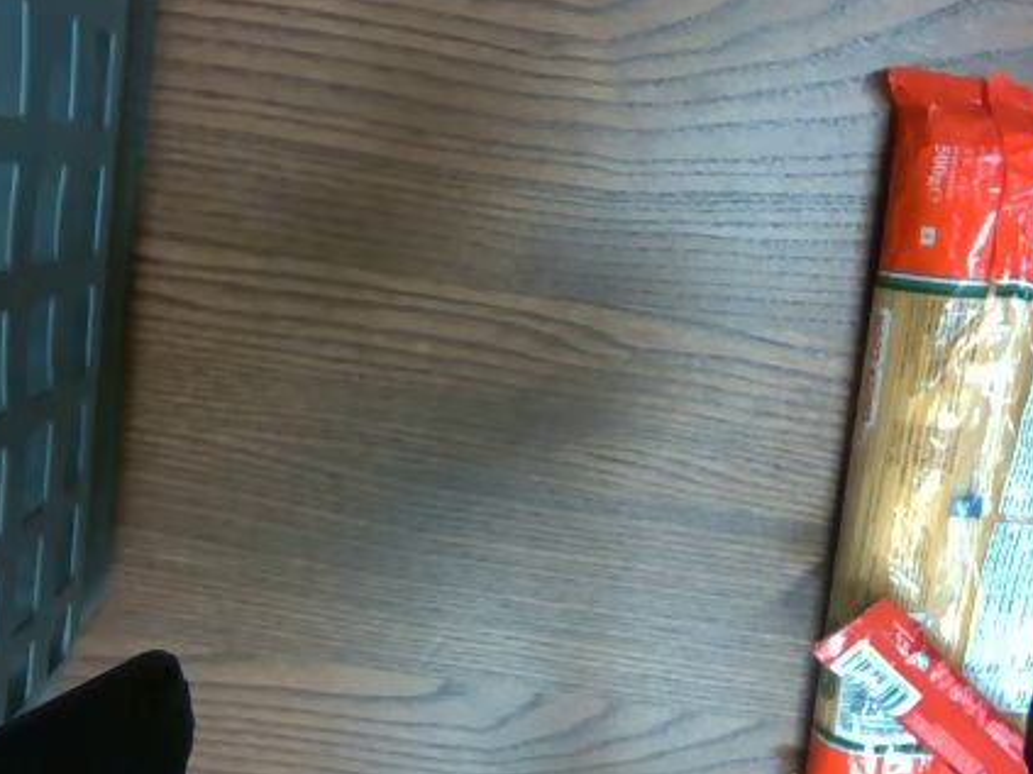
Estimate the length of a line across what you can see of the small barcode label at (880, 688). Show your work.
Physical size ≈ 3.1 cm
Endpoints: (845, 653), (904, 712)
Size in pixels = √((904 - 845)² + (712 - 653)²) = 83 px
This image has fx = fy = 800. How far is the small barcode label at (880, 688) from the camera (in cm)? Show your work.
Depth = focal length · physical size / size in pixels = 800 · 3.1 / 83 = 29.9 cm
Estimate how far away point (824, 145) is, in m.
0.27
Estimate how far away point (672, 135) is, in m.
0.27
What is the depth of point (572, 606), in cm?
31.9
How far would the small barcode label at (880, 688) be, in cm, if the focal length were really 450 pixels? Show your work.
Depth = focal length · physical size / size in pixels = 450 · 3.1 / 83 = 16.8 cm
